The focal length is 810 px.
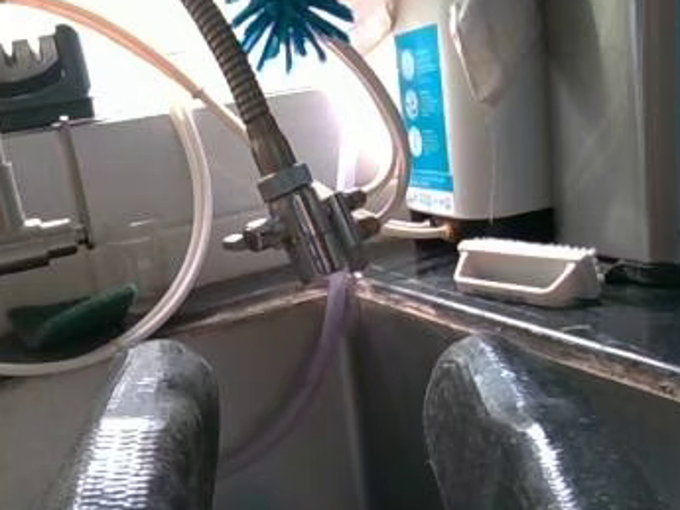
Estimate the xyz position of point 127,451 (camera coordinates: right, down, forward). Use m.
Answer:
(-0.018, 0.017, 0.065)

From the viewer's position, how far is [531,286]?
0.431 m

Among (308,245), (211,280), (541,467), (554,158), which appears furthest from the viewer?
(211,280)

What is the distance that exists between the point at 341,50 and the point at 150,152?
16.8 centimetres

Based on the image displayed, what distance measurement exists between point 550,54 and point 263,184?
0.199m

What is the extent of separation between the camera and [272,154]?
360 millimetres

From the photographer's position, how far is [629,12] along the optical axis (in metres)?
0.410

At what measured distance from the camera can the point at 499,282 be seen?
447 mm

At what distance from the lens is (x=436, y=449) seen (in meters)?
0.101

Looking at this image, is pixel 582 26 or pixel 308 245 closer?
pixel 308 245

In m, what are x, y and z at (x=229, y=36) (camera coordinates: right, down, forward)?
(-0.050, -0.097, 0.362)

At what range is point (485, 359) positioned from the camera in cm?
9.1

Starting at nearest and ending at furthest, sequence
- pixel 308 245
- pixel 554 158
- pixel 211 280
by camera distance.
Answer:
pixel 308 245
pixel 554 158
pixel 211 280

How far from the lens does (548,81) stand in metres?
0.470

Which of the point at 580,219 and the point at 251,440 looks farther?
the point at 251,440

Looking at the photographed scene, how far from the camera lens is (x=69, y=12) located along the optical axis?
445mm

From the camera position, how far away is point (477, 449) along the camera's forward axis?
0.274 ft

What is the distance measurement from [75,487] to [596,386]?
1.032 feet

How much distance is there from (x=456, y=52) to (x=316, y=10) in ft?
0.406

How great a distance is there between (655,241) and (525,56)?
12.9cm

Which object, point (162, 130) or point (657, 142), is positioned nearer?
point (657, 142)

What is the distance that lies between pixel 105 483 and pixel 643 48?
40.2cm

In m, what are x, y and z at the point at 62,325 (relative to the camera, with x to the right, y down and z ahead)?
(-0.164, 0.042, 0.451)
